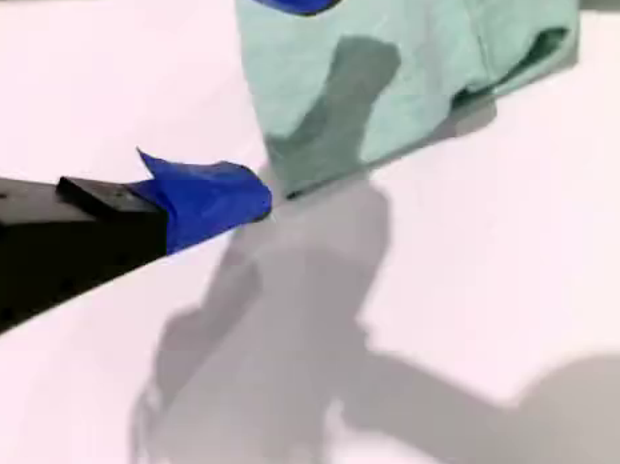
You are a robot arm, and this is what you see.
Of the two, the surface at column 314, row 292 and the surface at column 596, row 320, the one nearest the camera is the surface at column 596, row 320.
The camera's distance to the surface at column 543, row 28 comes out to 9.1 centimeters.
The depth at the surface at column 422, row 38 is 10.3 centimeters.
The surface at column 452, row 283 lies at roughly 10.2 centimeters from the camera.
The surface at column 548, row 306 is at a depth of 9.2 centimeters.
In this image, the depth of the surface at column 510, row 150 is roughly 9.6 centimeters.
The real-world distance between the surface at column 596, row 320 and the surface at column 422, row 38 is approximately 6.0 centimeters.
